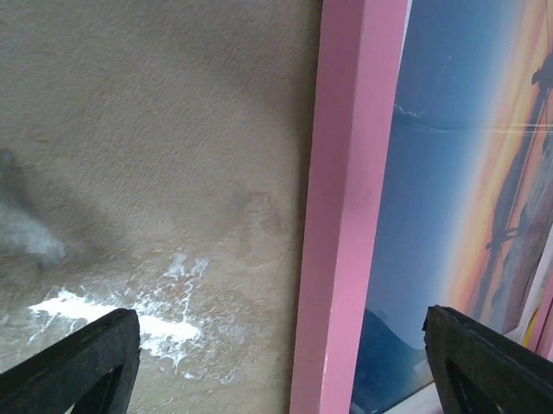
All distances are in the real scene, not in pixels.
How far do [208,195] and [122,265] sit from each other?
0.122 feet

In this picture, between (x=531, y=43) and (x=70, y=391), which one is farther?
(x=531, y=43)

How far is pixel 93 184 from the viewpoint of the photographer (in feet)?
0.326

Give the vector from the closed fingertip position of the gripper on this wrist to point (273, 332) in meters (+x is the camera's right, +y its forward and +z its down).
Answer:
(-0.003, 0.067, 0.026)

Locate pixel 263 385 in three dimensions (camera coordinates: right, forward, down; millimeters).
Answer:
(-7, 171, 90)

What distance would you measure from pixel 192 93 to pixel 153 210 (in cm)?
4.0

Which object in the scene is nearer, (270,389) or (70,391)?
(70,391)

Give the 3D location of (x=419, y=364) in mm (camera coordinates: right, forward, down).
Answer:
(108, 254, 119)

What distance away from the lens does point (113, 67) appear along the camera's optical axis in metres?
0.093

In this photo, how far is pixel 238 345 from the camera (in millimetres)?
152

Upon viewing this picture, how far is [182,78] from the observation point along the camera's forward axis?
10.4cm

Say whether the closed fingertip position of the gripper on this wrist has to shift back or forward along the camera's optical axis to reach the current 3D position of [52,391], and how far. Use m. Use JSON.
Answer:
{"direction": "back", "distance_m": 0.034}

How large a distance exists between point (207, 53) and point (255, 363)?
0.137 meters

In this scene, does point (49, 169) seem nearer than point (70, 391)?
No

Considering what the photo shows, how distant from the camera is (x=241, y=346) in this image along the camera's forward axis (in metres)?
0.154

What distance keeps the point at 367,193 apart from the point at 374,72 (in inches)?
1.73

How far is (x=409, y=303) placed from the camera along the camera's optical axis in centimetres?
22.0

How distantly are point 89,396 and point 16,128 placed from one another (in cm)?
6.9

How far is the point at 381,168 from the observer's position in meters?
0.132

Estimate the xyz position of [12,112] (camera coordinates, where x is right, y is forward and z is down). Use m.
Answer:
(-0.067, 0.084, -0.024)

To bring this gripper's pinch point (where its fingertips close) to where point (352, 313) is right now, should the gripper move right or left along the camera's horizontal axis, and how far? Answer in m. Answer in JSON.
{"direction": "right", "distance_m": 0.032}

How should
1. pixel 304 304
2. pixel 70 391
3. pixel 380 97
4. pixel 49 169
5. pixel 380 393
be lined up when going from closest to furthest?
pixel 70 391, pixel 49 169, pixel 380 97, pixel 304 304, pixel 380 393

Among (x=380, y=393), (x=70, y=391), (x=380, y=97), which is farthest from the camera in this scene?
(x=380, y=393)

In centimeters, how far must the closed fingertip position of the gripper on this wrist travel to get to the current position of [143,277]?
5.4

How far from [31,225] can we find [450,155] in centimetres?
19.8

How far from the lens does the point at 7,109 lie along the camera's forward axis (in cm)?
8.3

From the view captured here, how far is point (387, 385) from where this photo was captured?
23.8 cm
